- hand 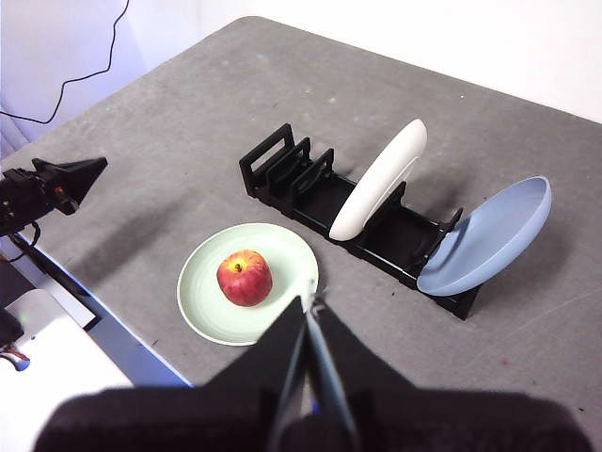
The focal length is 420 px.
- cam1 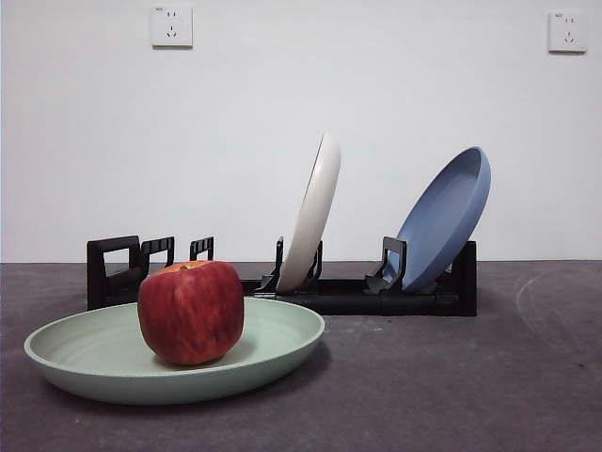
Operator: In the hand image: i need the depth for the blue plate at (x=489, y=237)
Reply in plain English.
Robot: Roughly 55.2 centimeters from the viewpoint.
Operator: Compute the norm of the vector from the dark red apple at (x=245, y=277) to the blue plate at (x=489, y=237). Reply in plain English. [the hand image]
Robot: ~32.0 centimeters
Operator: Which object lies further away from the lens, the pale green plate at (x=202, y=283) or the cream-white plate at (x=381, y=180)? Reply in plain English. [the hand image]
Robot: Probably the pale green plate.
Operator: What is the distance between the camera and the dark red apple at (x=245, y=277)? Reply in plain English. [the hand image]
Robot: 54.4 centimeters from the camera.
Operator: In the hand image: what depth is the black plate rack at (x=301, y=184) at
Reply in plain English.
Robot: 65.8 centimeters.
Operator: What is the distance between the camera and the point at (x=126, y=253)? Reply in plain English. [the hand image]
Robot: Close to 66.5 centimeters.
